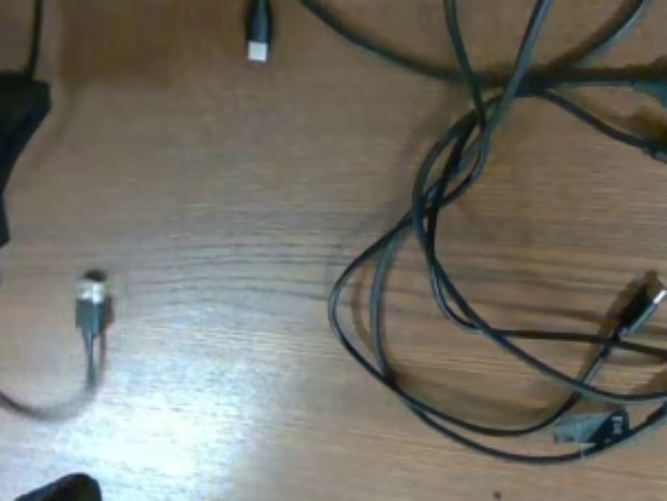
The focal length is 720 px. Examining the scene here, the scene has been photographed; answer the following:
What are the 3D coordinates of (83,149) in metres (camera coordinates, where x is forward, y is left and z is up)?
(0.376, 0.121, 0.050)

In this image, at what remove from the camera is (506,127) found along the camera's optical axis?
284 mm

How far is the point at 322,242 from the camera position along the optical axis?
13.25 inches

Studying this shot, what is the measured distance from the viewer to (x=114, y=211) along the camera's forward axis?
381mm

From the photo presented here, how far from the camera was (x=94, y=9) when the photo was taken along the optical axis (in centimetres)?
34.7

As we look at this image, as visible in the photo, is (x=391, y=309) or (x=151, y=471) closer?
(x=391, y=309)

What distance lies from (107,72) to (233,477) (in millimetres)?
222

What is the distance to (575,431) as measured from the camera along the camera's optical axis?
1.011 ft

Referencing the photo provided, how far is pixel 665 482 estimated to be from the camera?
304 millimetres

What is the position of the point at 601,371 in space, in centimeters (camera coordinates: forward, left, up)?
(30.0, -11.7, -5.3)

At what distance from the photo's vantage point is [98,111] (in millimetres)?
364

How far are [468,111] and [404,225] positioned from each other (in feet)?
0.19

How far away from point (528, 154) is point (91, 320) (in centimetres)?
25.4

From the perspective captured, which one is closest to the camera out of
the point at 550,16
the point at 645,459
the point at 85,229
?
the point at 550,16

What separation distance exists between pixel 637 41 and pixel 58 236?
303 millimetres

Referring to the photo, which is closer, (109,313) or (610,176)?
(610,176)

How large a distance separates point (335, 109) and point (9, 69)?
0.17m

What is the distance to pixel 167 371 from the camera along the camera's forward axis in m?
0.40

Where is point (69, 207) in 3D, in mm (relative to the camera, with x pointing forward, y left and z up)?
(392, 133, 22)

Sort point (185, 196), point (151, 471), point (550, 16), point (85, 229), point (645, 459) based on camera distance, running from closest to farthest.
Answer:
point (550, 16)
point (645, 459)
point (185, 196)
point (85, 229)
point (151, 471)

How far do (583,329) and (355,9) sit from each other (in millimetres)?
164

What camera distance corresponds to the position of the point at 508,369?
0.32 m

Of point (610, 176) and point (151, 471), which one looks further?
point (151, 471)
